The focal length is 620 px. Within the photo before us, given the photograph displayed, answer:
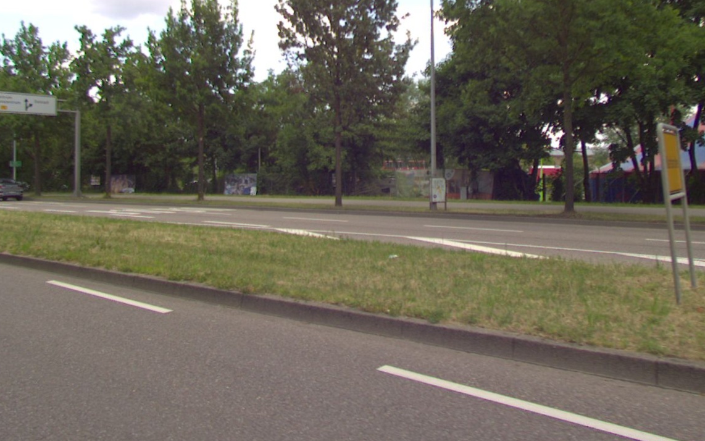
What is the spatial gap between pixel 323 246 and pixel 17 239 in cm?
535

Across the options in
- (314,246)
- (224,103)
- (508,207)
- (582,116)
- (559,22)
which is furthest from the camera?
(224,103)

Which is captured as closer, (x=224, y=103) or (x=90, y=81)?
(x=224, y=103)

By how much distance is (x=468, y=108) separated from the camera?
1182 inches

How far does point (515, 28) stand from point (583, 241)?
9129 mm

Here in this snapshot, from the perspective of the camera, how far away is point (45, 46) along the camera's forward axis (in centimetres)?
4629

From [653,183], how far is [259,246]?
25.8 m

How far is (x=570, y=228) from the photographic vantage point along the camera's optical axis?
15002 mm

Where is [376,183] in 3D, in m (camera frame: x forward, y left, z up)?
(45.44, -1.74, 2.68)

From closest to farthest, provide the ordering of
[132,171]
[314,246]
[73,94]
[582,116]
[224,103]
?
[314,246], [582,116], [224,103], [73,94], [132,171]

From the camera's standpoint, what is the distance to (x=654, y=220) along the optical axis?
16379mm

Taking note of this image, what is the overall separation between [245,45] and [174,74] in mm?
3775

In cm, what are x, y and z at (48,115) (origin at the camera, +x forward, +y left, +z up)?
(4507, 2257, 753)

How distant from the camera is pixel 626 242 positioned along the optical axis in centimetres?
1160

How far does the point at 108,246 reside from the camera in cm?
935

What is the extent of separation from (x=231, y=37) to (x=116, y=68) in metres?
9.99

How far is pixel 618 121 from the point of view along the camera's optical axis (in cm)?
2600

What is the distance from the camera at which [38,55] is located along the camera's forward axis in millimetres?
45722

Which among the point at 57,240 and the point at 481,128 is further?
the point at 481,128

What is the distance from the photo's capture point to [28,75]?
4452 cm

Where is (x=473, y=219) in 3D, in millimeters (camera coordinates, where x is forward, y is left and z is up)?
(18295, -3586, 40)

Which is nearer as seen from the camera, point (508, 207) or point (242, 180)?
point (508, 207)

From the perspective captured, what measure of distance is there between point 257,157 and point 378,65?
83.7ft
